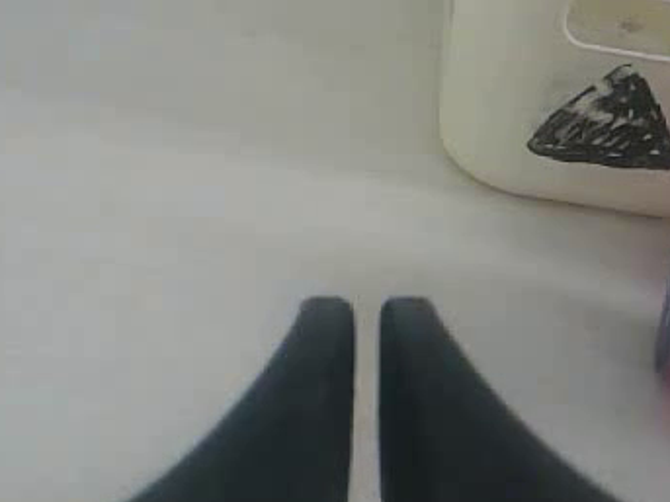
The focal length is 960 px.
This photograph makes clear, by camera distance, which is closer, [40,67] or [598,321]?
[598,321]

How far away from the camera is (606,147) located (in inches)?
17.29

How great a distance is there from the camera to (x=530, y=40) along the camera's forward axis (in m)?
0.41

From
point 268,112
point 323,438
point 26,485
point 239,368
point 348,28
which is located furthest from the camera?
point 348,28

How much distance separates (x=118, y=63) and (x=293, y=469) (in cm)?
48.5

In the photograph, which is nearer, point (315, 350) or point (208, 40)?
point (315, 350)

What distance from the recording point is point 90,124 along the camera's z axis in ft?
1.58

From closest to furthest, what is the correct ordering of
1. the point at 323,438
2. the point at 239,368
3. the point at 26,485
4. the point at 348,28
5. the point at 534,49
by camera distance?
the point at 323,438 → the point at 26,485 → the point at 239,368 → the point at 534,49 → the point at 348,28

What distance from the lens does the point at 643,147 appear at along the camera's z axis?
0.44m

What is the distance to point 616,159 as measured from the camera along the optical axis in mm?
443

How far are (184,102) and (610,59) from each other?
0.22m

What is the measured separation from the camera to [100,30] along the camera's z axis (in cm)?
56.1

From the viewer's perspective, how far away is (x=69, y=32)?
55.5cm

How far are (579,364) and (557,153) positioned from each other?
11.0 centimetres

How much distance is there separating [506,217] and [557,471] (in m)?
0.39

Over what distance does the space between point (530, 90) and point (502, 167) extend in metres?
0.05

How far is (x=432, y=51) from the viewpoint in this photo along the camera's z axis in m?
0.59

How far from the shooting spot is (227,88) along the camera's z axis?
0.52 metres

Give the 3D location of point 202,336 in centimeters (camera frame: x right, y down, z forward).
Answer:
(-5.0, 3.2, 37.4)

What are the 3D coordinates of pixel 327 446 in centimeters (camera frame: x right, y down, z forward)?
(-0.1, 1.6, 8.3)

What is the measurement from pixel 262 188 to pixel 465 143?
0.10m

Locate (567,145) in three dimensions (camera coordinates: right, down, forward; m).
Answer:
(0.108, -0.049, 0.441)

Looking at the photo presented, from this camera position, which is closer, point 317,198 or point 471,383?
point 471,383
